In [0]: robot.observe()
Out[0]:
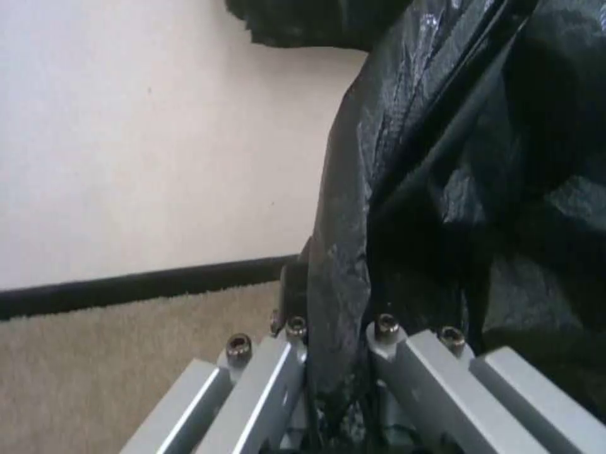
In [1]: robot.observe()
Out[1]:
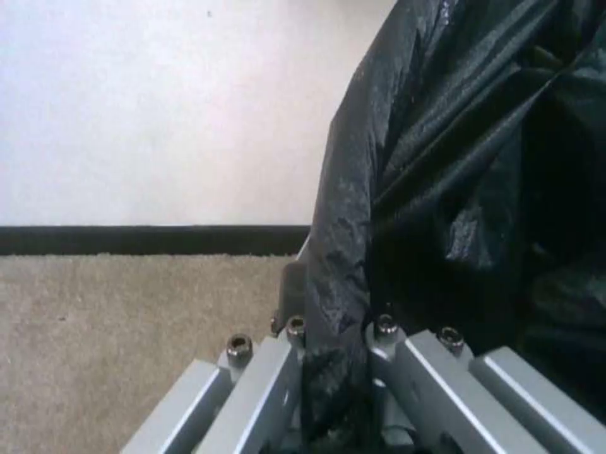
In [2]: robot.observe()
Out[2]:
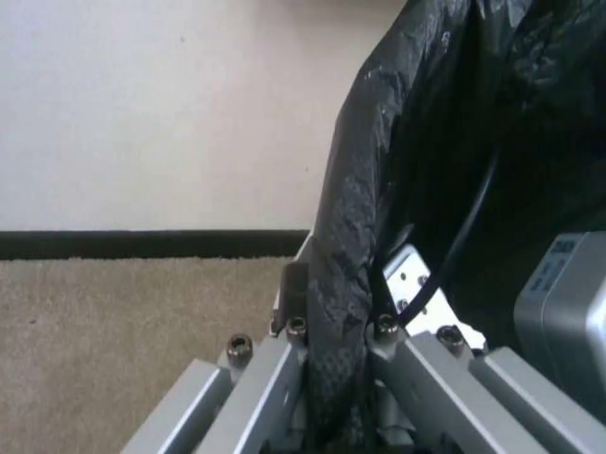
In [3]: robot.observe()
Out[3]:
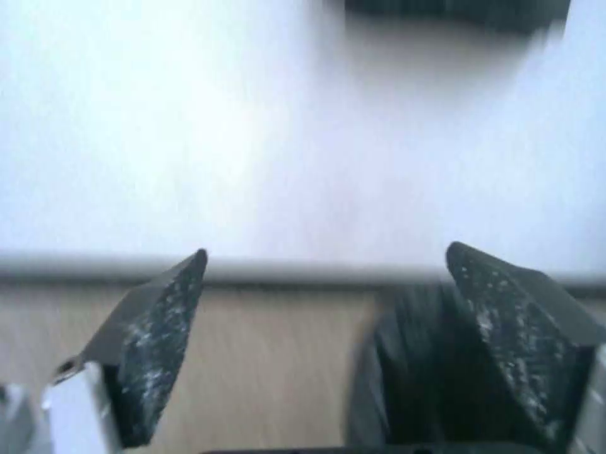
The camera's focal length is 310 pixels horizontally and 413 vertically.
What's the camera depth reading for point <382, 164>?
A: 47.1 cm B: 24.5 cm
A

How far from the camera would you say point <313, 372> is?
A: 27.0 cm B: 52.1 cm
B

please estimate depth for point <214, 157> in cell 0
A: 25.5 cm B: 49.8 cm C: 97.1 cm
B

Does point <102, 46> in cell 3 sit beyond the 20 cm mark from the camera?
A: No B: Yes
B

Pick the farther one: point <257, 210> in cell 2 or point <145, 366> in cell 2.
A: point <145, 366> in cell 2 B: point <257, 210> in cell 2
B

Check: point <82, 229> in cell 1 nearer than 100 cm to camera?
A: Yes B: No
A

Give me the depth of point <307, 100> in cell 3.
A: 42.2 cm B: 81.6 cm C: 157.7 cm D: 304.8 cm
A

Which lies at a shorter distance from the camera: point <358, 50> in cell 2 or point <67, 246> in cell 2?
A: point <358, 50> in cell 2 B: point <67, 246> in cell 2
A

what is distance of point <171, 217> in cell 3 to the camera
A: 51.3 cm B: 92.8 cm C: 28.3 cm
A

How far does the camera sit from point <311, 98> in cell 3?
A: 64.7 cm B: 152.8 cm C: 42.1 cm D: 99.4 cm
C

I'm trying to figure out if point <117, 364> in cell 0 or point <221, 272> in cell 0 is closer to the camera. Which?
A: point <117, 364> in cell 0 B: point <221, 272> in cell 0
A

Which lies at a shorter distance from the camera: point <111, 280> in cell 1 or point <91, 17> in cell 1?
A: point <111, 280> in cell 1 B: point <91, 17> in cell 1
B

